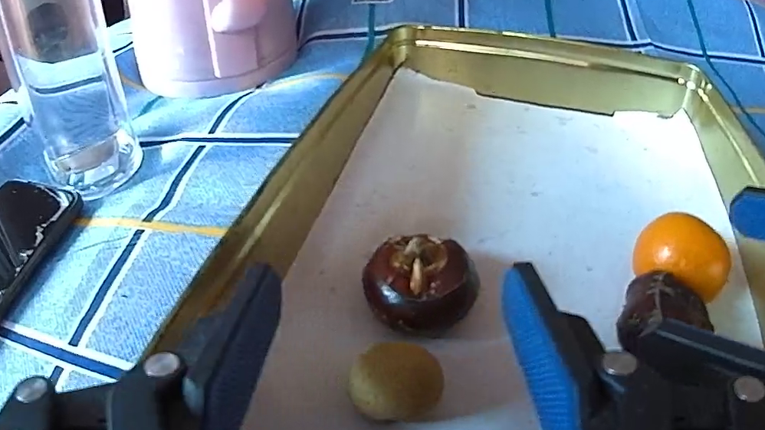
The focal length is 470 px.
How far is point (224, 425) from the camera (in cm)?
7.1
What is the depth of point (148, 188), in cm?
23.0
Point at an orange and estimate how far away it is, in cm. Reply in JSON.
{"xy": [677, 244], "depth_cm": 14.2}
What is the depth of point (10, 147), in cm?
23.6
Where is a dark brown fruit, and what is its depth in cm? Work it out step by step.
Location: (422, 285)
Edges: (362, 285), (478, 285)
Size in the image = 478 − 362 = 116 px
True size ≈ 3.9 cm
Distance = focal length × true size / size in the image = 470 × 3.9 / 116 = 15.8 cm
